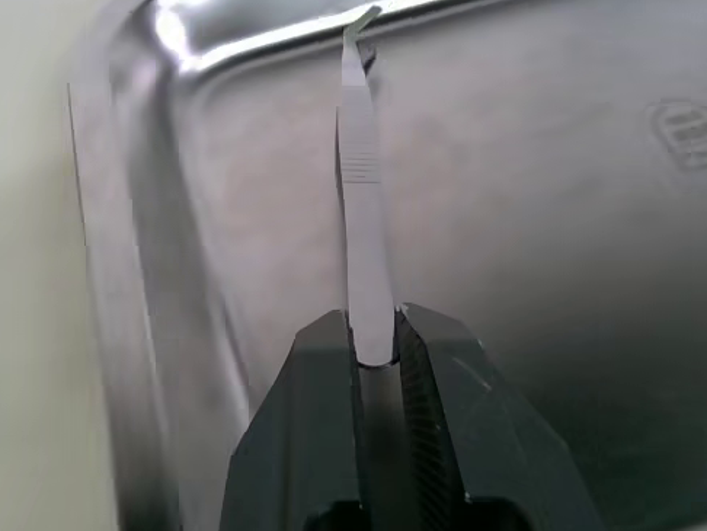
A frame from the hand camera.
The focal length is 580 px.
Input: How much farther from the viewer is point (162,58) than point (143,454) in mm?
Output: 65
